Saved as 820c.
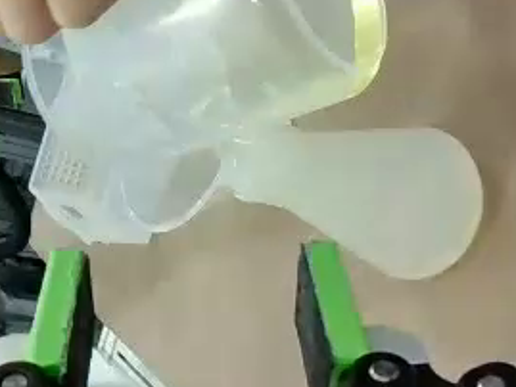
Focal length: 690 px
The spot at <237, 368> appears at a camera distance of 60.2 centimetres.
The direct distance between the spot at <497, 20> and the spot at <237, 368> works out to 35.8 centimetres.
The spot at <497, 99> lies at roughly 45.5 centimetres from the camera.
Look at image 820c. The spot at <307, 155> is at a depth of 38.6 centimetres.
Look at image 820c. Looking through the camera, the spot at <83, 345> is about 12.4 centimetres away.
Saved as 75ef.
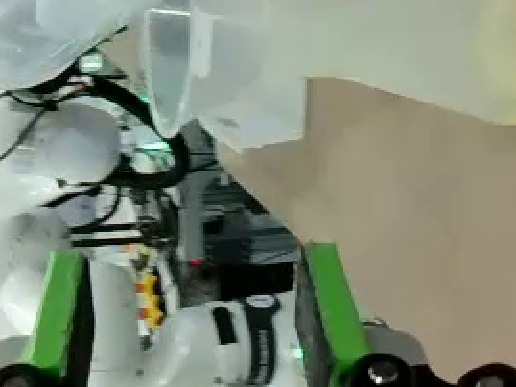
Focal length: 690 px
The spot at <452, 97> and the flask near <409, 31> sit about 5.1 centimetres from each other.
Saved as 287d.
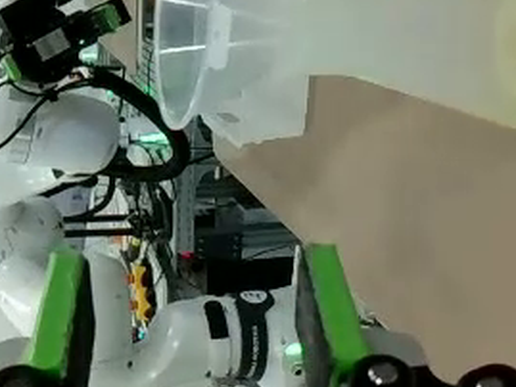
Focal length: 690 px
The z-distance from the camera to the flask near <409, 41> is 33.8 centimetres.
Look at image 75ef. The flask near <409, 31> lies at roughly 33.5 centimetres from the camera.
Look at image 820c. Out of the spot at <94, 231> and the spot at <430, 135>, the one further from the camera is the spot at <94, 231>.
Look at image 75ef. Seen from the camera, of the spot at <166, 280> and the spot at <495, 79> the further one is the spot at <166, 280>.
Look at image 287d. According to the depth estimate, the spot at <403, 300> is 55.7 centimetres from the camera.
